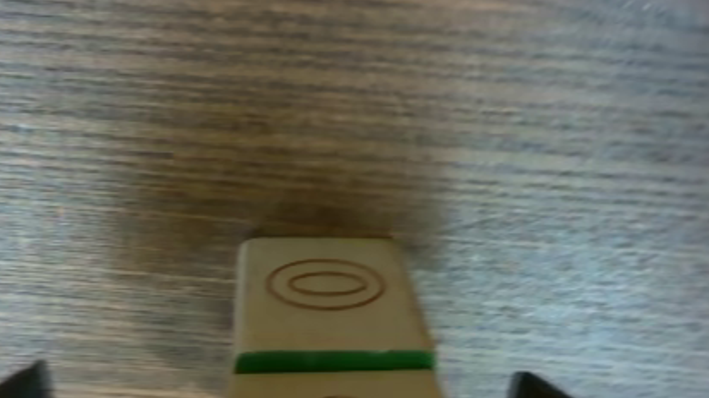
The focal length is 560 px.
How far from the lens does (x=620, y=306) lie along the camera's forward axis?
0.125m

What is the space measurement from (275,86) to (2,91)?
45mm

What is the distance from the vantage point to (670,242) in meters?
0.118

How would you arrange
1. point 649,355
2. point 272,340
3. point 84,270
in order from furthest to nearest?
point 649,355 > point 84,270 > point 272,340

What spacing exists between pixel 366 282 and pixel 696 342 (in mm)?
83

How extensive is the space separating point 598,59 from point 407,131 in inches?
1.29

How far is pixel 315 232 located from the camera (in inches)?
4.18

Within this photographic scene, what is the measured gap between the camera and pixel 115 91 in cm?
8.8

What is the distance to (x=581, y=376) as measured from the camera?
0.134 metres

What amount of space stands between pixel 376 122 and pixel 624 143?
0.045m

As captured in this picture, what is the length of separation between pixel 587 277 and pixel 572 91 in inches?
1.61

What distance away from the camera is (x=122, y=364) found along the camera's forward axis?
11.6cm

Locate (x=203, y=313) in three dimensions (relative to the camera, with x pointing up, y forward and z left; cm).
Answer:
(-2.4, 11.2, 3.1)

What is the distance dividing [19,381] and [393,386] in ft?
0.186

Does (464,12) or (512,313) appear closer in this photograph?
(464,12)

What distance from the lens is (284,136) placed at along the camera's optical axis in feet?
0.315

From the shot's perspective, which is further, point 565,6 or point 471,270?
point 471,270

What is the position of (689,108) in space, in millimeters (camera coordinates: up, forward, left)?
(16, 104, -57)

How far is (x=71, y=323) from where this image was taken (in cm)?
10.9

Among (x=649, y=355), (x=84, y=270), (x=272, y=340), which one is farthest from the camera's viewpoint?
(x=649, y=355)

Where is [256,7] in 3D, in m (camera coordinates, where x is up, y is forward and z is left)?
(0.030, 0.085, 0.015)

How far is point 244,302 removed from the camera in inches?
3.51

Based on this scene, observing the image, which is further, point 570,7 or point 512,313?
point 512,313
